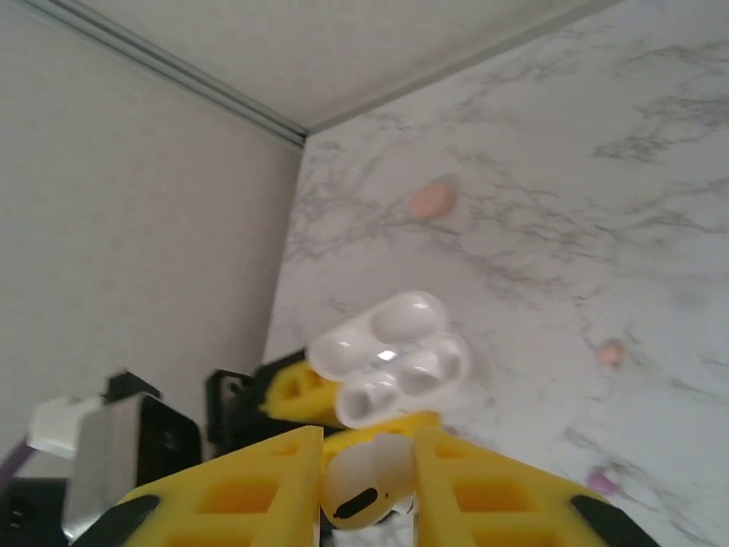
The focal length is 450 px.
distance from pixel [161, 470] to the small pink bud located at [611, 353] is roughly 0.375 meters
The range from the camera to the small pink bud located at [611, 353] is 0.393 meters.
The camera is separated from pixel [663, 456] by 0.348 meters.
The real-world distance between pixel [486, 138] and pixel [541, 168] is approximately 0.094 meters.
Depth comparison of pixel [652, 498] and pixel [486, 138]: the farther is pixel [486, 138].
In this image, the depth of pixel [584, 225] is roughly 0.437 meters.
